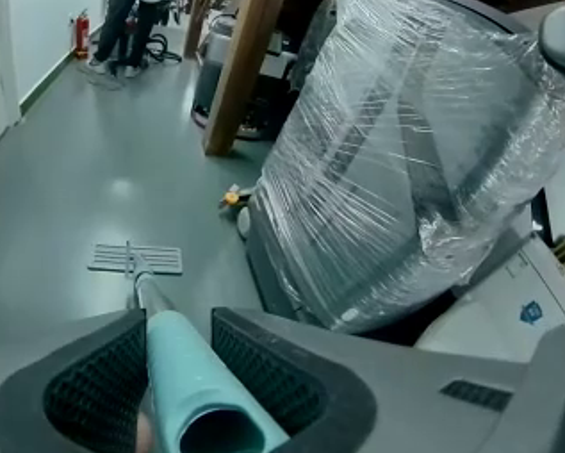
Query: At which pixel can you see the floor, and how far away, in inches?
Result: (72, 193), 42 inches
Query: Which object has the greater depth, the surface at (246, 86) or the wrapped load at pixel (409, 140)? Tell me briefly.
Result: Looks like the surface at (246, 86).
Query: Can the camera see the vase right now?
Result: no
